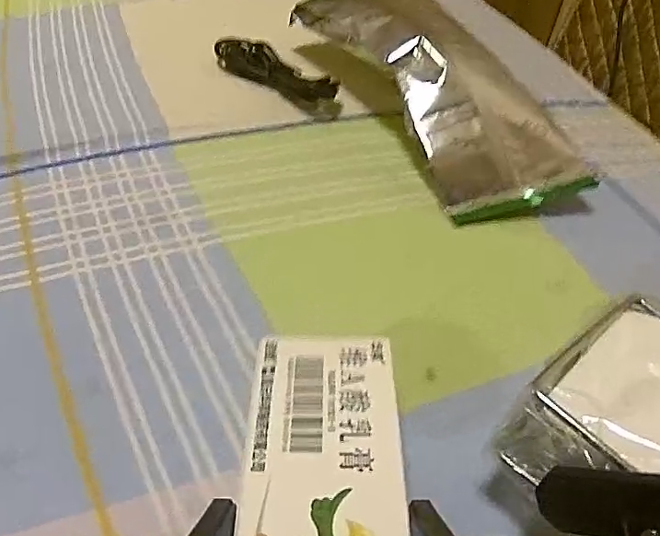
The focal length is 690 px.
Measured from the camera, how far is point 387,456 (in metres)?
0.143

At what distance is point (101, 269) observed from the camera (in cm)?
24.7

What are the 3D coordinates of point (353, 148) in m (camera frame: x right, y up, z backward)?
(0.012, 0.058, -0.334)

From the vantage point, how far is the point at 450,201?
30.5 centimetres

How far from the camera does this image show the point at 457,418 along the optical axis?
22.1 centimetres

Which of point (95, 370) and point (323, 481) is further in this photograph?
point (95, 370)

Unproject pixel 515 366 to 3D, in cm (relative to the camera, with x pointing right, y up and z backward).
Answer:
(6.8, -3.5, -24.4)

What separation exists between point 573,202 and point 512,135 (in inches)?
2.02

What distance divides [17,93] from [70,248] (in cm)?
13.2

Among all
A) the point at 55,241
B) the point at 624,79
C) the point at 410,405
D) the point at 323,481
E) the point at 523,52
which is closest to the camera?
the point at 323,481

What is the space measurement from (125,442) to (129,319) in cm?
5.1

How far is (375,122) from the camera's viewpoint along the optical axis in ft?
1.175

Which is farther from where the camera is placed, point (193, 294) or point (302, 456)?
point (193, 294)

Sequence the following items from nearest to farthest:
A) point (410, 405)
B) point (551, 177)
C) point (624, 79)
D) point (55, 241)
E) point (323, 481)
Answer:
point (323, 481), point (410, 405), point (55, 241), point (551, 177), point (624, 79)

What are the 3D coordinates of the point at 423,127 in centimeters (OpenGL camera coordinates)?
(4.3, 6.5, -31.3)

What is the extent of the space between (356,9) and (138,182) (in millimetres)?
155

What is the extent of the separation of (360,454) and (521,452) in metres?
0.056

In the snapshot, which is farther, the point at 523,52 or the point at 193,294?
the point at 523,52

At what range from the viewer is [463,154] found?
309 millimetres

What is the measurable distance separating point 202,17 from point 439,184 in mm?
219

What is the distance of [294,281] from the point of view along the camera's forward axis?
0.259 metres

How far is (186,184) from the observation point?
0.292m

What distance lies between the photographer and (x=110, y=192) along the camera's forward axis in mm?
282
